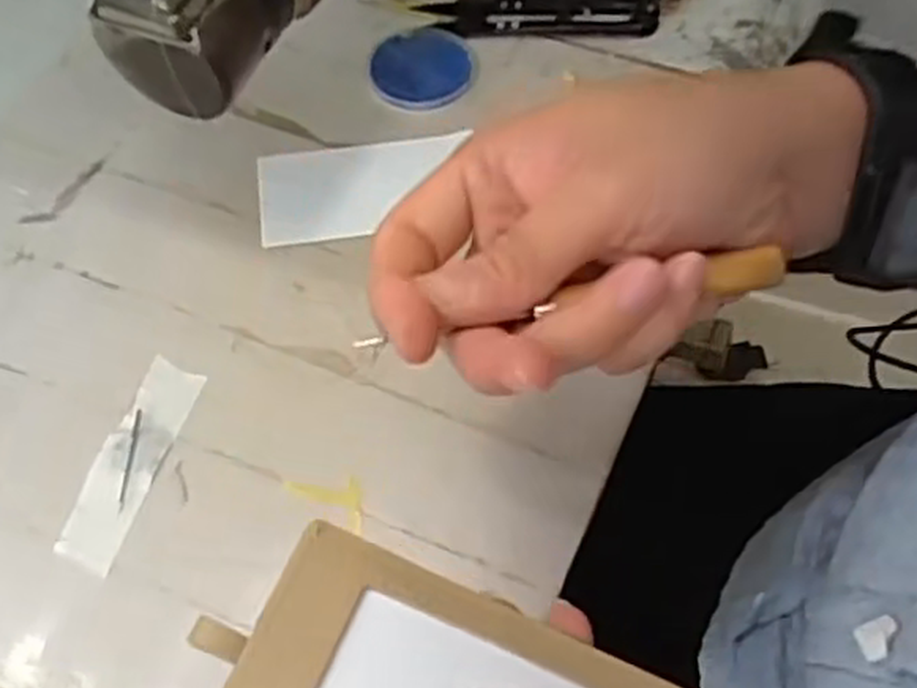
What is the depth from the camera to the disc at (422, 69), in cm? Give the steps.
Edges: (368, 67), (475, 67)
Real size across the line of sight ≈ 5.0 cm
Size in the image = 475 - 368 = 107 px
Focal length ≈ 930 px
Distance = focal length * real size / size in the image = 930 * 5.0 / 107 = 43.5 cm
